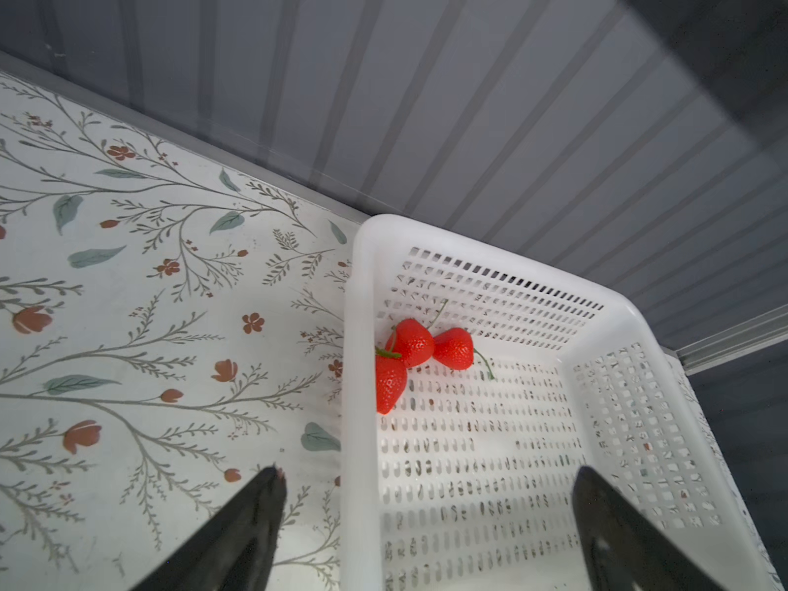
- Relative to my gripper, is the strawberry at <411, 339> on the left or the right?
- left
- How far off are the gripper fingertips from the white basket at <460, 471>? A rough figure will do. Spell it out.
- twenty-one centimetres
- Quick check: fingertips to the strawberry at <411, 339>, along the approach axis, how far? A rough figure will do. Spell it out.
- seventeen centimetres
